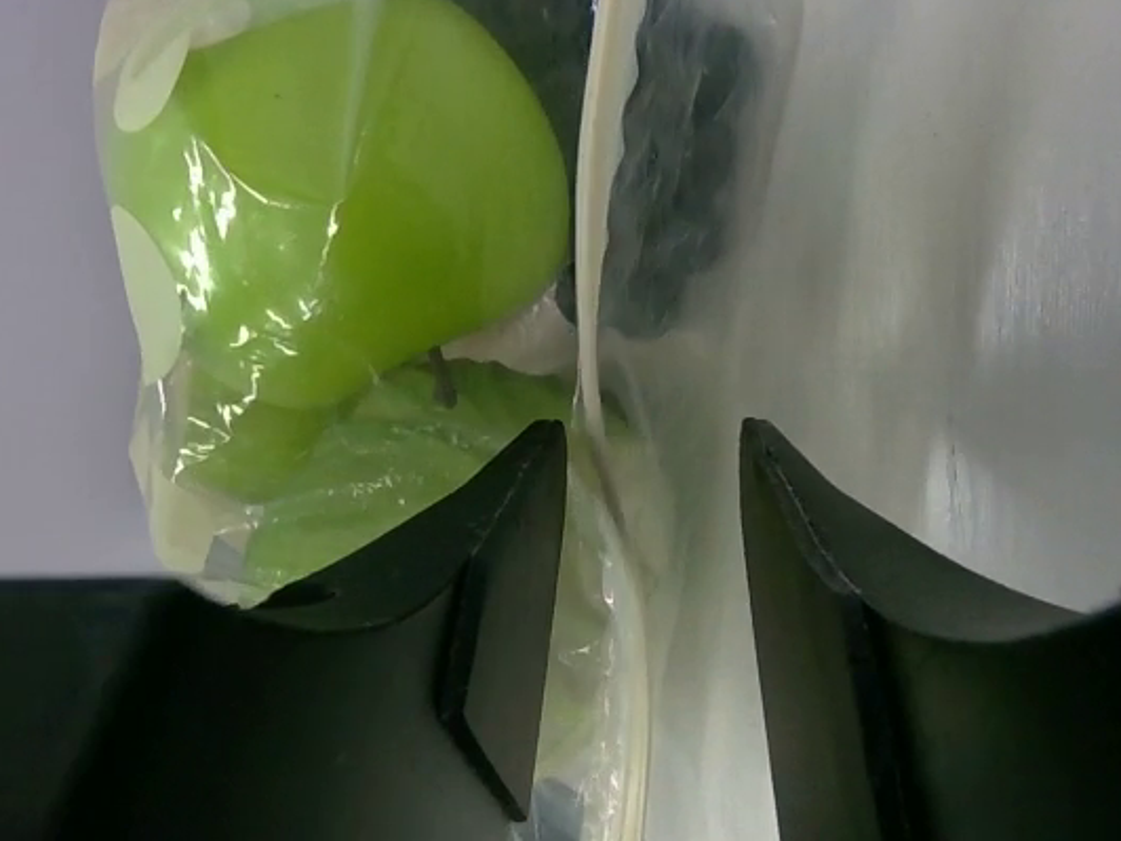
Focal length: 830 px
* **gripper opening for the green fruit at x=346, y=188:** 6.8 centimetres
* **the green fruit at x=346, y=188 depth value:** 12.9 centimetres
